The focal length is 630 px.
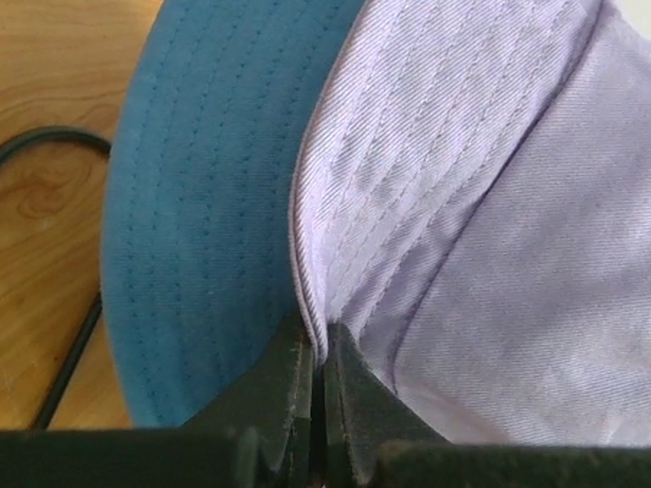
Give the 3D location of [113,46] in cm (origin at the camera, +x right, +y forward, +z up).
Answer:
(-9.5, 27.9, 8.9)

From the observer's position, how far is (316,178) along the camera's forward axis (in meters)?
0.13

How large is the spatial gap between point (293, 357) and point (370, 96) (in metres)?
0.06

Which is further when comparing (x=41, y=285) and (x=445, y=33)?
(x=41, y=285)

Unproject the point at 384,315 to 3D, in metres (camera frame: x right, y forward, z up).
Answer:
(0.016, 0.169, -0.019)

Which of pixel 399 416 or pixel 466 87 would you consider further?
pixel 466 87

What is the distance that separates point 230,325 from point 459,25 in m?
0.09

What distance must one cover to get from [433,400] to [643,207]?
0.271 ft

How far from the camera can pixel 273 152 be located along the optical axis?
0.14 m

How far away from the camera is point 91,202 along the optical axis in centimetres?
25.6

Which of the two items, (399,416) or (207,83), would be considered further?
(207,83)

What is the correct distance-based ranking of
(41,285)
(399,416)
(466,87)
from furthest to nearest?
(41,285) > (466,87) > (399,416)

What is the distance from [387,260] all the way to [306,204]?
0.04 meters

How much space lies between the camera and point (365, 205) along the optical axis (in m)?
0.15

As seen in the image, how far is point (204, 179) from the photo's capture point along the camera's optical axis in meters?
0.14

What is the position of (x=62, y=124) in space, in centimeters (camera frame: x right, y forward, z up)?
(-10.3, 24.4, 4.7)

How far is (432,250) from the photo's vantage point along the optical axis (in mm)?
172

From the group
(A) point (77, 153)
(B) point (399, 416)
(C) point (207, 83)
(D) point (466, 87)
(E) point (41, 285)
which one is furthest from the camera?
(A) point (77, 153)

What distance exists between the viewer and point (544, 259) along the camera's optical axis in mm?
176

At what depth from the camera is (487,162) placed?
174mm

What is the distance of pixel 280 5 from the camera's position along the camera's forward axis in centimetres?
14.2

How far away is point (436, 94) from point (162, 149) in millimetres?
69

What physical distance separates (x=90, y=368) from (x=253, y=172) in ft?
0.48
